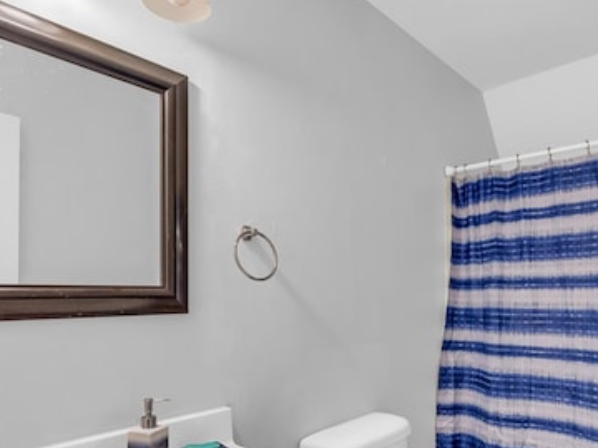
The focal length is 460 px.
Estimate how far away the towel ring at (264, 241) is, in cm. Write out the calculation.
Edges: (253, 226), (253, 282)
Physical size ~ 16.3 cm
Apparent size = 282 - 226 = 56 px
Depth = focal length * physical size / apparent size = 460 * 16.3 / 56 = 133.9 cm
